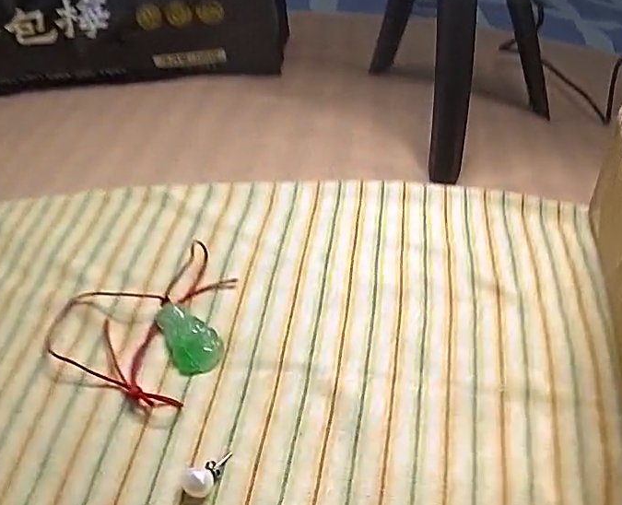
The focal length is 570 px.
nearer the camera, the spot at pixel 614,161 or the spot at pixel 280,101:
the spot at pixel 614,161
nearer the camera, the spot at pixel 283,421 or the spot at pixel 580,62:
the spot at pixel 283,421
nearer the camera, the spot at pixel 169,160 or the spot at pixel 309,445:
the spot at pixel 309,445
